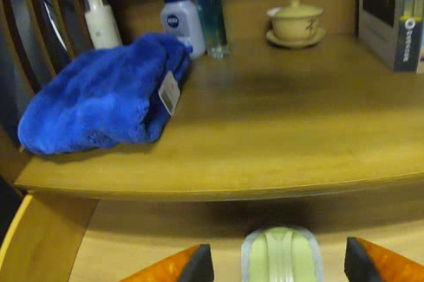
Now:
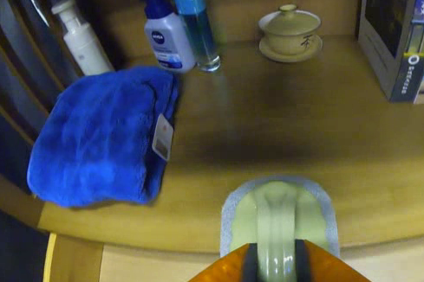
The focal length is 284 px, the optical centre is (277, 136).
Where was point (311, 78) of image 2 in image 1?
[317, 61]
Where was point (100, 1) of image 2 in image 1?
out of view
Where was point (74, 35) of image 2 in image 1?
[95, 12]
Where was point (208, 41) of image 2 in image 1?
[219, 32]
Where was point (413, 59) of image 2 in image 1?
[409, 23]
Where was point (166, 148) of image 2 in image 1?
[172, 103]
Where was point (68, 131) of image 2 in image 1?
[74, 83]
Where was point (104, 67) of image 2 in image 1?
[117, 44]
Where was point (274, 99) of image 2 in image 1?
[281, 71]
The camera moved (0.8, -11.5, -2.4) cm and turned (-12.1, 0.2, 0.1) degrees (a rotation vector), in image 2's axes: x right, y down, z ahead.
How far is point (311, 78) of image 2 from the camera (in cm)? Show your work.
Same point in image 1: (317, 61)
Lens distortion: too large to triangulate
Depth ≈ 37.8 cm
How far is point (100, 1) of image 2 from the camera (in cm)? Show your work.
Same point in image 1: out of view, so can't triangulate
Depth ≈ 35.6 cm
